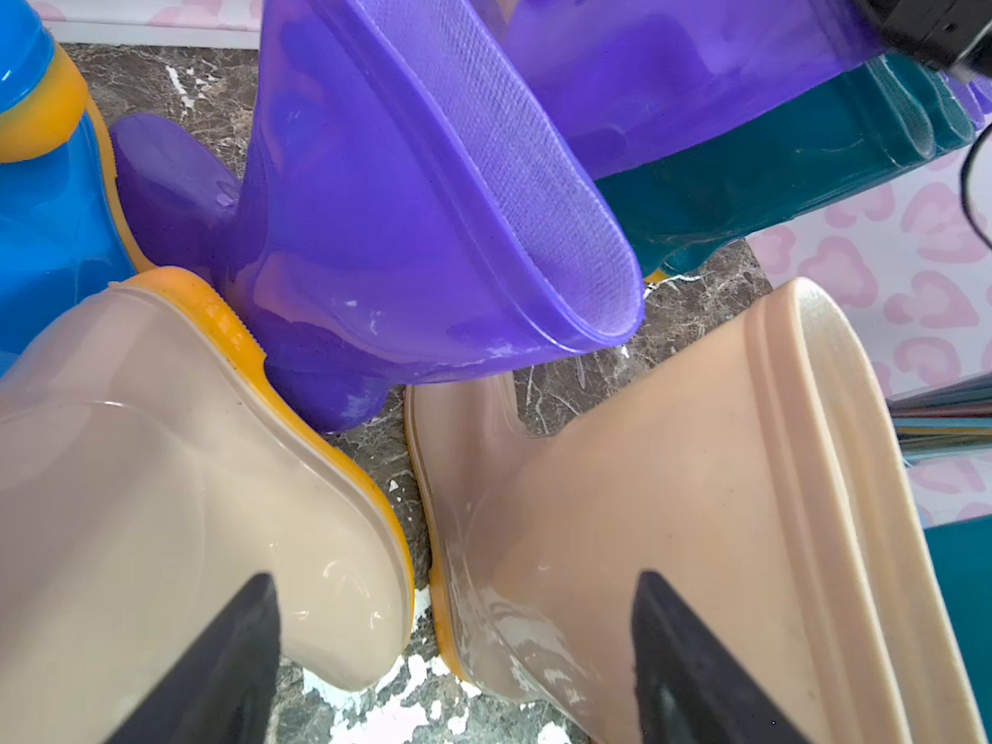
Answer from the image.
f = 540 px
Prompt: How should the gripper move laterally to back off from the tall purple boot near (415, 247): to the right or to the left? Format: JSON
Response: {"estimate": "right"}

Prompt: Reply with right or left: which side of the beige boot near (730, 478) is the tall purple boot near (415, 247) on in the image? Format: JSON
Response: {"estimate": "left"}

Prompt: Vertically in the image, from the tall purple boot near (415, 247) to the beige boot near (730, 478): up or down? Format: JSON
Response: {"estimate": "down"}

